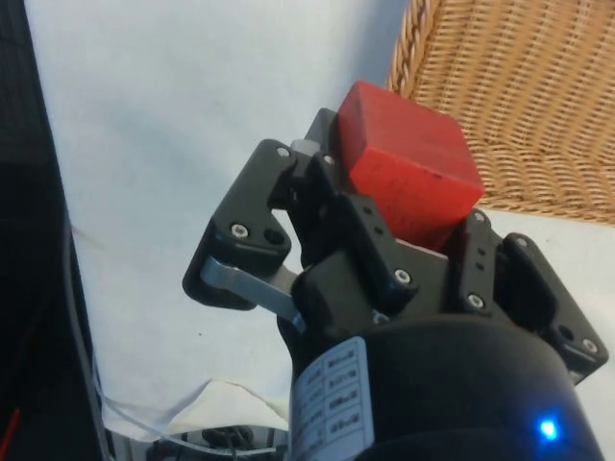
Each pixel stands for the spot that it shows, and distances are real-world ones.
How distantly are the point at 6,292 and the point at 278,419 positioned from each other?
733 mm

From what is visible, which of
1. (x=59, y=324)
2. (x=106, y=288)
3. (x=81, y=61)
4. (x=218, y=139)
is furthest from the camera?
(x=59, y=324)

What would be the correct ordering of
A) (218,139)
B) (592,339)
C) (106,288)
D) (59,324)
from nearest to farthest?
(592,339) → (218,139) → (106,288) → (59,324)

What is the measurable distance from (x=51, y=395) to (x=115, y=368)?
39.5 centimetres

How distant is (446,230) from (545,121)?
32.2 cm

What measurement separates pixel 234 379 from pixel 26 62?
2.939 feet

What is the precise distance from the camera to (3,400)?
0.988 meters

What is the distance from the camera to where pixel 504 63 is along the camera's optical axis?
17.06 inches

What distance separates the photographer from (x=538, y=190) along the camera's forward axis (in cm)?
46.8

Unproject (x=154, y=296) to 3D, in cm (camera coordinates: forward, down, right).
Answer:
(62.9, 5.9, -16.7)

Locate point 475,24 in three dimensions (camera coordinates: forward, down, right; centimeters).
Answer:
(41.5, -15.3, 11.7)

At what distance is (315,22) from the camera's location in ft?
1.405

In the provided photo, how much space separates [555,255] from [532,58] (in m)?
0.226

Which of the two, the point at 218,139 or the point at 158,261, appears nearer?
the point at 218,139

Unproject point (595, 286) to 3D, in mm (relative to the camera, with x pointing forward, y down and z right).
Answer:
(608, 47, 295)

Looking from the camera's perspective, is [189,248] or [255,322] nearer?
[189,248]

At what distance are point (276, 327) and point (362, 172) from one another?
0.499m

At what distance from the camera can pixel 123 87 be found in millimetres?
466

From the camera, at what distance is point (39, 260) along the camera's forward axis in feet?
4.185

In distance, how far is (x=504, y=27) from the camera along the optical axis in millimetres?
417

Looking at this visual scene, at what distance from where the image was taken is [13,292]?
1198 millimetres

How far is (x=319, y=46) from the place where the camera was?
440 millimetres

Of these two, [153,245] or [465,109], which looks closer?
[465,109]
